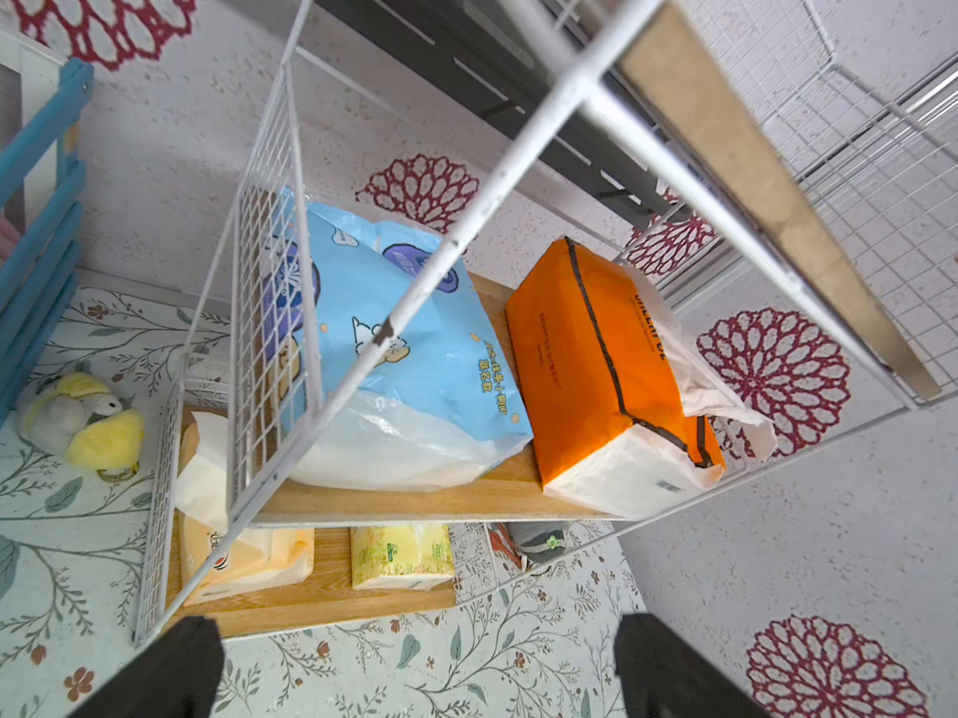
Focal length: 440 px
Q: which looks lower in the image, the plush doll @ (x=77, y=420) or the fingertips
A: The fingertips
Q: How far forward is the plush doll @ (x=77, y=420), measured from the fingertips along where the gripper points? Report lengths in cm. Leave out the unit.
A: 21.3
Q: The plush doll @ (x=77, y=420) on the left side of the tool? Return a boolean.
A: True
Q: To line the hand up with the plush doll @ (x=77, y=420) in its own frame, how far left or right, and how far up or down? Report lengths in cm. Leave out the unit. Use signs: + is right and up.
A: (-25.4, -7.5)
